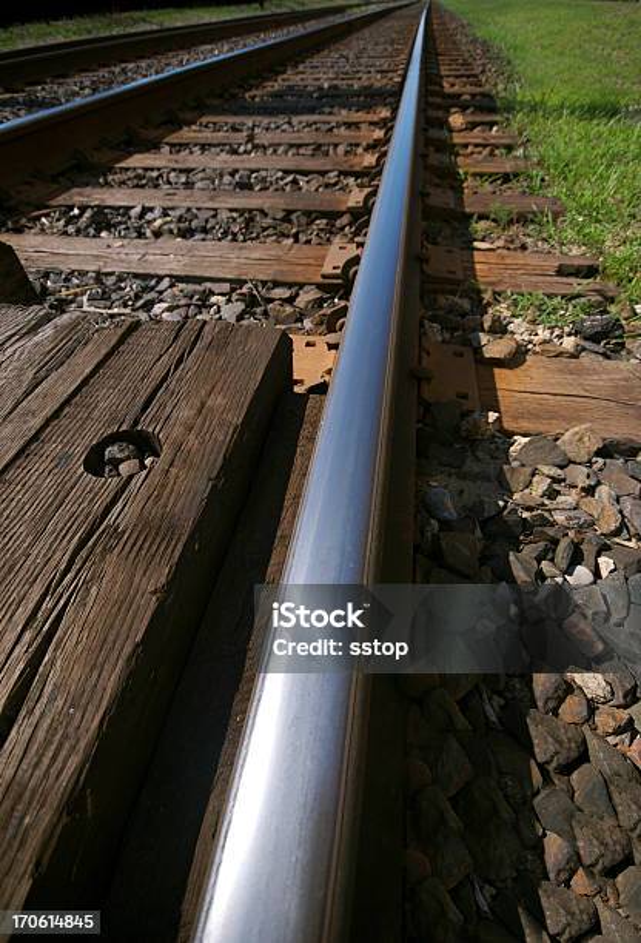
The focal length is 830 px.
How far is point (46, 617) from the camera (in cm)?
96.9
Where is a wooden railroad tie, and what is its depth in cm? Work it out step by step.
Pixel: (214, 199)
Edge pixels: (26, 193), (372, 202)
Span in pixels = √((372 - 26)² + (202 - 193)²) = 346 px
Physical span ≈ 112.0 cm
Depth = focal length × physical span / span in pixels = 830 × 112.0 / 346 = 268.7 cm
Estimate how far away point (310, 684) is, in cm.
84.4
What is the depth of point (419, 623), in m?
1.188
